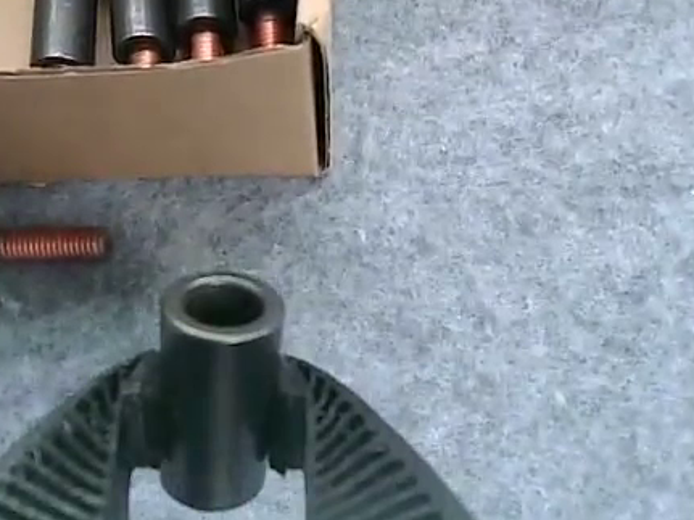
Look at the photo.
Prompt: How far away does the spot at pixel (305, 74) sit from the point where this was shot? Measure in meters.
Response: 0.156 meters.

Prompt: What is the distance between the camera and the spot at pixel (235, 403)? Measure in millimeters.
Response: 110 millimeters.

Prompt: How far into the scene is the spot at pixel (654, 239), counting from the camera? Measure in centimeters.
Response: 20.5 centimeters.

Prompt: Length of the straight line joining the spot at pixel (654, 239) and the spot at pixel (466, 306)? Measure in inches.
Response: 2.2 inches.

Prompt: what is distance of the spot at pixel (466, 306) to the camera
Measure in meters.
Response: 0.199 meters.

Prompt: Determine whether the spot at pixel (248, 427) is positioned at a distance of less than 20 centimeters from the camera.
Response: Yes.

